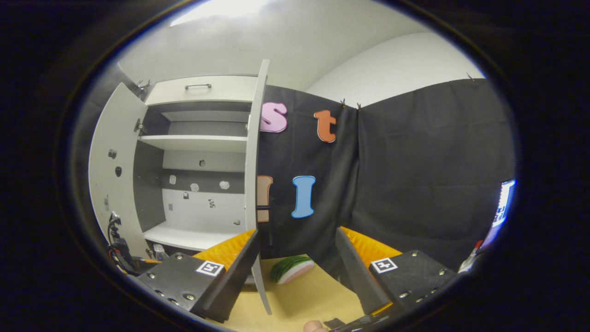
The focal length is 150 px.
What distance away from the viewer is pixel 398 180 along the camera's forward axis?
2.127 ft

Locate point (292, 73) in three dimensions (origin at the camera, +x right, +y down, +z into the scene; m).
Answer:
(-0.048, -1.579, 1.701)

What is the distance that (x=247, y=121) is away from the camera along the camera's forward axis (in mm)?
562

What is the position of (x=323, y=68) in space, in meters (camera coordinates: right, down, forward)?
(0.397, -1.590, 1.576)

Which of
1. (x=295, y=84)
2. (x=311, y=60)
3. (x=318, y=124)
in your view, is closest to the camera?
(x=318, y=124)

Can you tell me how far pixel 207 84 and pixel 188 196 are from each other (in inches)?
20.36

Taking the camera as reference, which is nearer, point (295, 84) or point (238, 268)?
point (238, 268)

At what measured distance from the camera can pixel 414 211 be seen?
534 mm

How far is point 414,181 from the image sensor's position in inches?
22.29

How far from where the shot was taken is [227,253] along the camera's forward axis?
0.091 meters

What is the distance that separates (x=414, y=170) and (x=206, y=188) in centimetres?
100.3

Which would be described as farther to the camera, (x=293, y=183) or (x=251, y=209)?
(x=293, y=183)

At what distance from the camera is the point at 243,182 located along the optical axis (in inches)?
24.27

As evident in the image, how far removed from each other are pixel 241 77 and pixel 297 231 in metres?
0.850

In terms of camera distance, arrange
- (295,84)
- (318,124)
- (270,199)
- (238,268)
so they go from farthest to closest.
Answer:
(295,84) > (318,124) > (270,199) > (238,268)

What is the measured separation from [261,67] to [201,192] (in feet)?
1.908

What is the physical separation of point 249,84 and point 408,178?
0.852 m

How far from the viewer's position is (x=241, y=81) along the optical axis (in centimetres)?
38.9

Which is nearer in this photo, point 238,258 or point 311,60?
point 238,258

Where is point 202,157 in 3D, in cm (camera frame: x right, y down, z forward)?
(-40.4, -6.1, 54.4)

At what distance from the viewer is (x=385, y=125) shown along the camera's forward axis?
29.80 inches

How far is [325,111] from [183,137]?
0.798 m

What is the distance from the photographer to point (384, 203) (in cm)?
68.9
